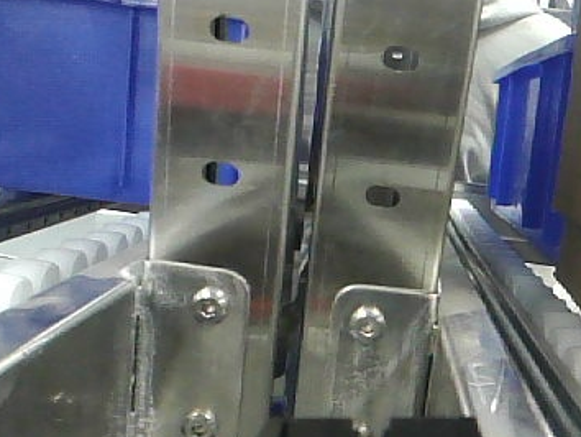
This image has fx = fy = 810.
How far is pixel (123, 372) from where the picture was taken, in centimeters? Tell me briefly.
Around 30.0 centimetres.
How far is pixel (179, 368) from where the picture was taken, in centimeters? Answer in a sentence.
It's about 30.1 centimetres away.
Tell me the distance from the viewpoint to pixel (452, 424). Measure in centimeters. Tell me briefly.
10.3 centimetres from the camera.
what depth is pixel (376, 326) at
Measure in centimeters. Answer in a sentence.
The camera is 30.2 centimetres from pixel (376, 326).
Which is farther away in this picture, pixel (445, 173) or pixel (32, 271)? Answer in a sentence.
It would be pixel (32, 271).
